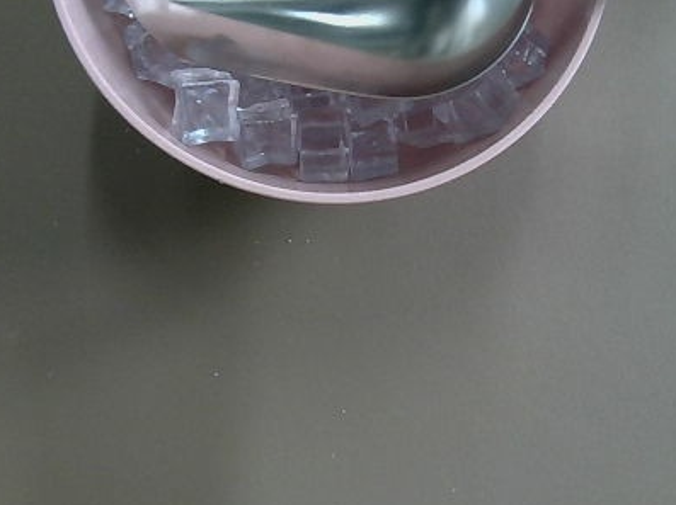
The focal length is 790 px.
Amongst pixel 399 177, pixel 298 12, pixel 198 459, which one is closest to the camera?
pixel 298 12

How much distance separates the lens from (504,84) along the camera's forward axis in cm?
29.5

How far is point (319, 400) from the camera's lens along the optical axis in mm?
356

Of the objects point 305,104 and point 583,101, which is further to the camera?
point 583,101

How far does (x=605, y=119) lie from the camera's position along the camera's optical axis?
14.49 inches

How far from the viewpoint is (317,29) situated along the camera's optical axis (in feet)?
0.889

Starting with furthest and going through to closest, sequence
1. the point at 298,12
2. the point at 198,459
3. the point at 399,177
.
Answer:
the point at 198,459
the point at 399,177
the point at 298,12

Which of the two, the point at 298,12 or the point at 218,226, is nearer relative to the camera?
the point at 298,12

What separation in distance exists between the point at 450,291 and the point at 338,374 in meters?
0.064

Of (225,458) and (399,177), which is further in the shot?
(225,458)

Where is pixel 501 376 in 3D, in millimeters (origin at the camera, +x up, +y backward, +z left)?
(-57, -359, -75)

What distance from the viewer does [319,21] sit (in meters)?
0.269

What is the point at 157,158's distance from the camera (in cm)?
36.3

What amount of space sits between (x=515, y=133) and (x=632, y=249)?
0.424ft

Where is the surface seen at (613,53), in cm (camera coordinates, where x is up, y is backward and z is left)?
(9.5, -37.0, -13.1)

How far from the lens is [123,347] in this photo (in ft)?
1.169

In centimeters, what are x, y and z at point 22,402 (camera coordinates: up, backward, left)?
(-6.6, -35.4, 13.9)

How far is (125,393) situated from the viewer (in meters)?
0.355

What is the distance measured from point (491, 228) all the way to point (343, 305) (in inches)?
3.05

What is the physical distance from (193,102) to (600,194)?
0.192 metres

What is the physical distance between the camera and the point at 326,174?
31.1 centimetres

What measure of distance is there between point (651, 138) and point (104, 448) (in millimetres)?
288

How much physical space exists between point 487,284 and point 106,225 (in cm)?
17.6
